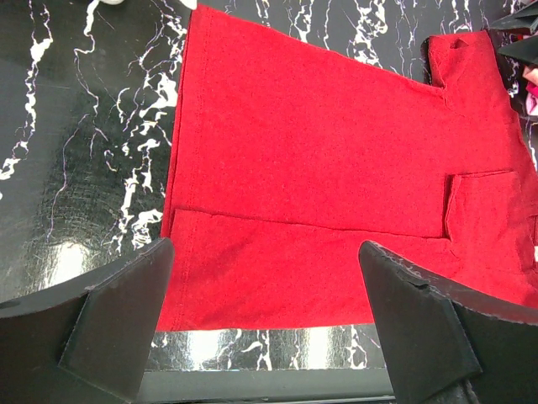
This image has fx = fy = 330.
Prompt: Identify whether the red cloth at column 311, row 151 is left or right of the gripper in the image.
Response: right

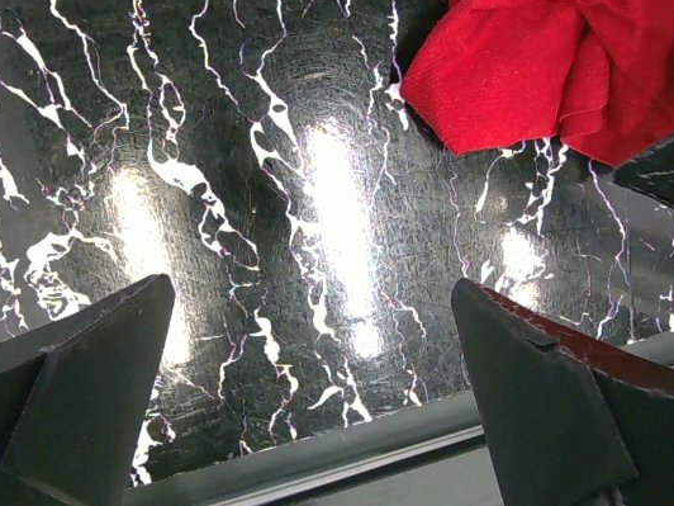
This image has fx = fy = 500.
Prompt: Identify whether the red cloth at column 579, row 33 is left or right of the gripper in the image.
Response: right

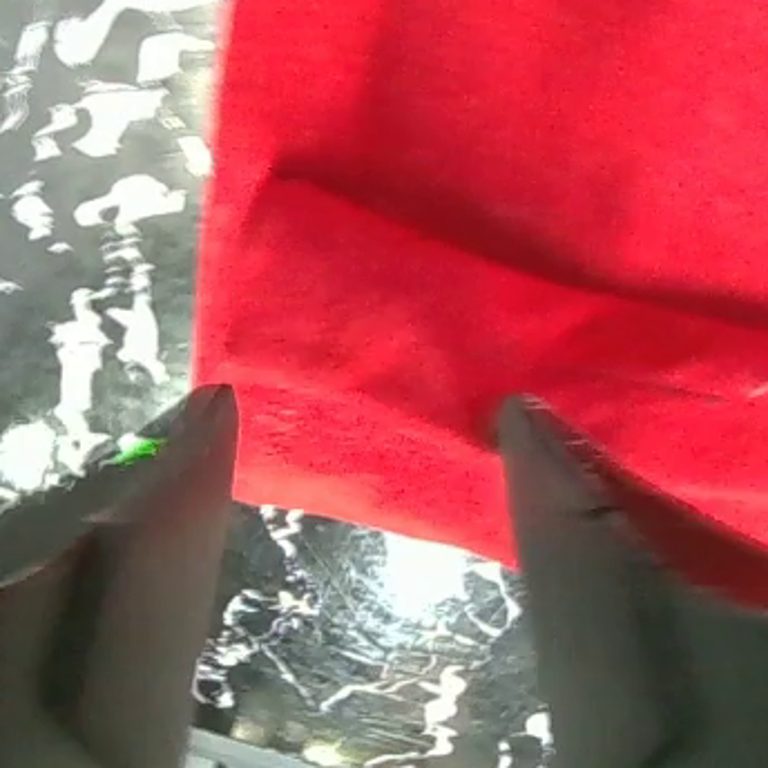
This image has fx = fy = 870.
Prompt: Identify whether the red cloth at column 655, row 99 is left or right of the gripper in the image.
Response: right

